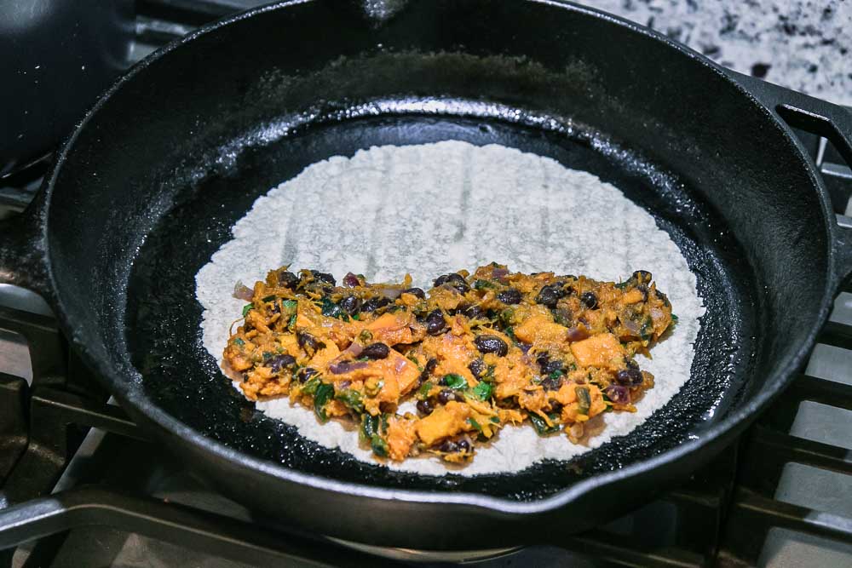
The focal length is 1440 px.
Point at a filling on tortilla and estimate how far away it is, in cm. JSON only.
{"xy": [448, 352], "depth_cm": 54.2}
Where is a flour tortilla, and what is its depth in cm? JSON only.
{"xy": [451, 237], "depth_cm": 60.6}
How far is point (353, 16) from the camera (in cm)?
66.6
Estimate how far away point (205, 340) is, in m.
0.56
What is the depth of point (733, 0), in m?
0.71
